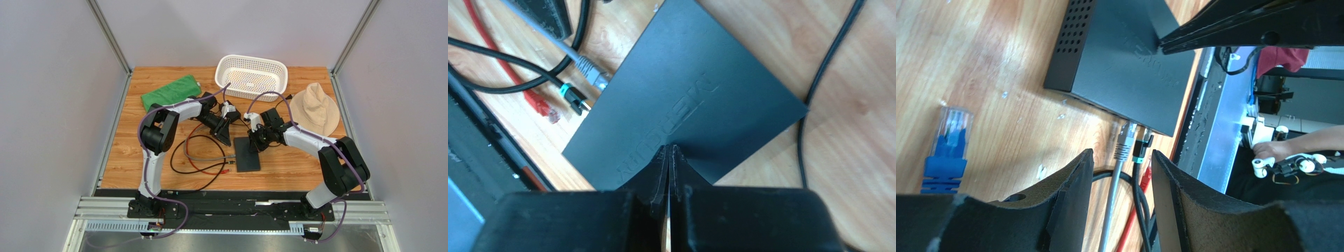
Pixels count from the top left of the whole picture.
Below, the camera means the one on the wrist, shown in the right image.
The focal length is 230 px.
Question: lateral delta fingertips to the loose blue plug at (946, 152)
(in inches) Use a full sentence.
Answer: To be in line with the loose blue plug at (946, 152), the fingertips should slide 3.1 inches left.

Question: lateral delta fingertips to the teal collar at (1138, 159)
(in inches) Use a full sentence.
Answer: To be in line with the teal collar at (1138, 159), the fingertips should slide 0.6 inches right.

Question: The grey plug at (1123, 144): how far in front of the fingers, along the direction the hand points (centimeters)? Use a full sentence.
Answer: The grey plug at (1123, 144) lies ahead of the gripper tips, along the gripper axis, by 3.2 centimeters.

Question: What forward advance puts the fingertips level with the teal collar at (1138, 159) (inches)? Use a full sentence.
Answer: Looking down the gripper's axis, the fingertips are behind the teal collar at (1138, 159) by 1.4 inches.

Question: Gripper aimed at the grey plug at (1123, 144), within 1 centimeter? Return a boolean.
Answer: False

